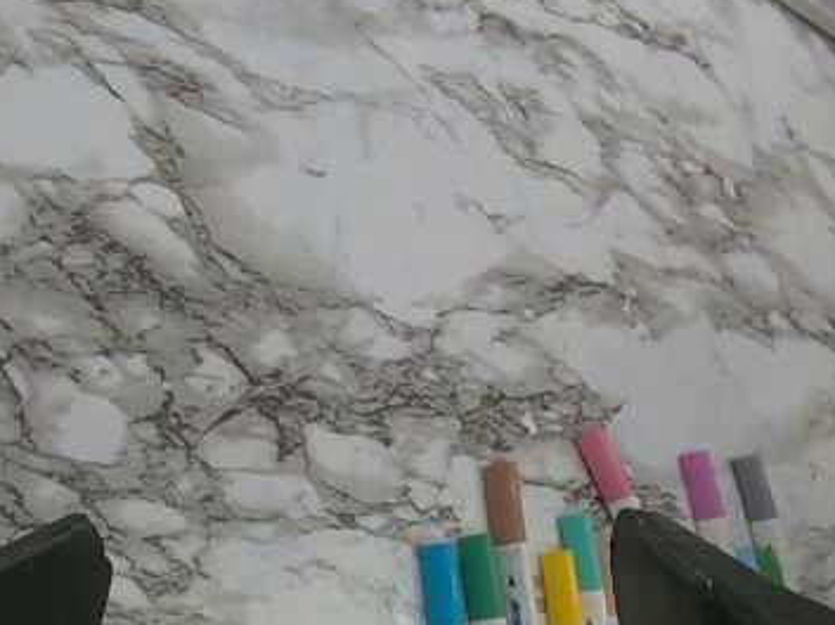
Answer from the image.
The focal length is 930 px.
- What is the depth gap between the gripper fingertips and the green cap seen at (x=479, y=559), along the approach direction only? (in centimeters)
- about 9.2 cm
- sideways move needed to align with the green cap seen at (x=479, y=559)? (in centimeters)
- 3.6 cm right
